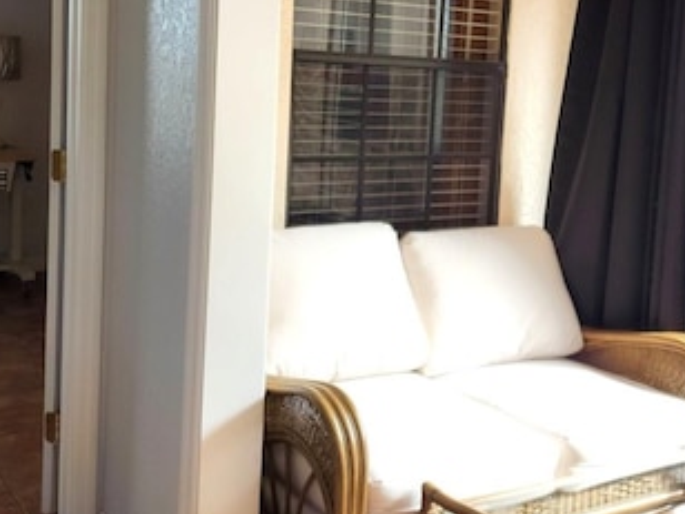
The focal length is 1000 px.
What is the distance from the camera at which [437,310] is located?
2.86m

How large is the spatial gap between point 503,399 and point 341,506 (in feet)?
2.39

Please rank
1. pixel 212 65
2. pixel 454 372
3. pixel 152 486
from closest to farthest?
1. pixel 212 65
2. pixel 152 486
3. pixel 454 372

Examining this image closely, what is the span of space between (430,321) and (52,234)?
1.06m

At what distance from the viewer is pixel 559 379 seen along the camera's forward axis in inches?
111

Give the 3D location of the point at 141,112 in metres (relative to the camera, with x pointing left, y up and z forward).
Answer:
(0.48, 0.34, 2.38)

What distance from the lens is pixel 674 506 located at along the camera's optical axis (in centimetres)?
239

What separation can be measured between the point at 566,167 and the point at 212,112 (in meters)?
1.59

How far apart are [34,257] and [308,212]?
3.25 m

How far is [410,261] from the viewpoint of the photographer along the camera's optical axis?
9.65 ft

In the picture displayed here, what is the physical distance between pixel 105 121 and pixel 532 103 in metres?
1.50

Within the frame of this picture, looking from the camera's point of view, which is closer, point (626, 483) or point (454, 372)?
point (626, 483)

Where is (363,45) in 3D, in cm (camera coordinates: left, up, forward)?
(-7, 65, 303)

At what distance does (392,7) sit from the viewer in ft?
10.1

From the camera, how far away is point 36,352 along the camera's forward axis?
4.39m

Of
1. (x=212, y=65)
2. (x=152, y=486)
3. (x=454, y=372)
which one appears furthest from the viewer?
(x=454, y=372)

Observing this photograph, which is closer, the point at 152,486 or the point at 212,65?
the point at 212,65

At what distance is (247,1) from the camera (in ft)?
6.66

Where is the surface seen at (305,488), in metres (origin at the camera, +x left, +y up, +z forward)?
(0.08, -0.51, 2.27)

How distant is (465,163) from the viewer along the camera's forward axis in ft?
10.9

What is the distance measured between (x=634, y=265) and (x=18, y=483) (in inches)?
78.4

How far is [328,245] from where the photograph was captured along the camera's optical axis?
2748mm
